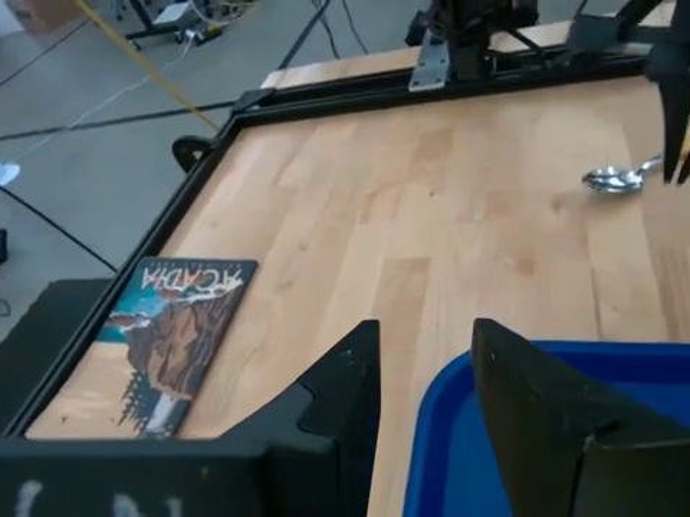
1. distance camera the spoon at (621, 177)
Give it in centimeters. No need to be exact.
~42 cm
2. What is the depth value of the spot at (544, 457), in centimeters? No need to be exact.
~7 cm
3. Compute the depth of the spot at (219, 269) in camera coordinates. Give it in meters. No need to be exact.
~0.53 m
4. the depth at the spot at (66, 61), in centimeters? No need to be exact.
~489 cm
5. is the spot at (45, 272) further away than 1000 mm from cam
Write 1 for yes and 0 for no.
1
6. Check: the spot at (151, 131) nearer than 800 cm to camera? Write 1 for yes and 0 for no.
1
